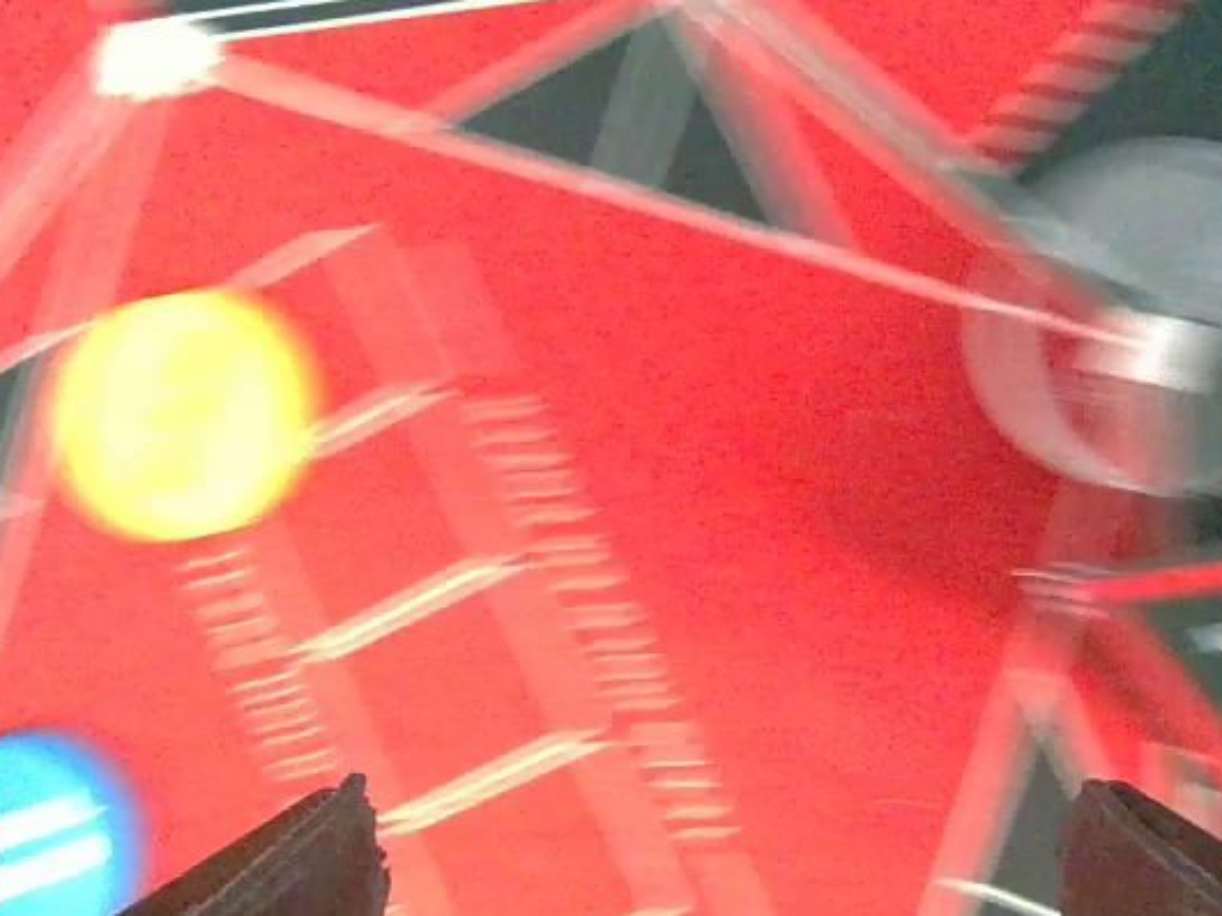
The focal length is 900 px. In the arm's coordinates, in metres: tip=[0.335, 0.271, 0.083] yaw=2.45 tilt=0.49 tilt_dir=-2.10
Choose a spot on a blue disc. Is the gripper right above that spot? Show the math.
Blue disc: at (51, 813)
Spot straight below the gripper: (752, 708)
Offset right in the image ≈ -0.142 m
Offset up in the image ≈ -0.024 m
Image right, in the arm's axes = (cos(yaw), sin(yaw)) = (cos(2.45), sin(2.45)) = (-0.770, 0.638)
Image up, in the arm's axes = (-sin(yaw), cos(yaw)) = (-0.638, -0.770)
Move = offset right × image right + offset up × image up = -0.142 × (-0.770, 0.638) + (-0.024) × (-0.638, -0.770) = (0.125, -0.072) m
Target = tip + move = (0.335, 0.271) + (0.125, -0.072) = (0.460, 0.199) m
Length of the move = √(0.125² + (-0.072)²) = 0.144 m
Lined up (within 0.02 m)? 0.144 ≥ 0.02, so no
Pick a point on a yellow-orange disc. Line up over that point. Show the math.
Yellow-orange disc: at (185, 394)
Spot straight below the gripper: (752, 708)
Offset right in the image ≈ -0.112 m
Offset up in the image ≈ 0.060 m
Image right, in the arm's axes = (cos(yaw), sin(yaw)) = (cos(2.45), sin(2.45)) = (-0.770, 0.638)
Image up, in the arm's axes = (-sin(yaw), cos(yaw)) = (-0.638, -0.770)
Move = offset right × image right + offset up × image up = -0.112 × (-0.770, 0.638) + 0.060 × (-0.638, -0.770) = (0.048, -0.118) m
Target = tip + move = (0.335, 0.271) + (0.048, -0.118) = (0.383, 0.153) m
Length of the move = √(0.048² + (-0.118)²) = 0.127 m
Lined up already (within 0.02 m)? 0.127 ≥ 0.02, so no
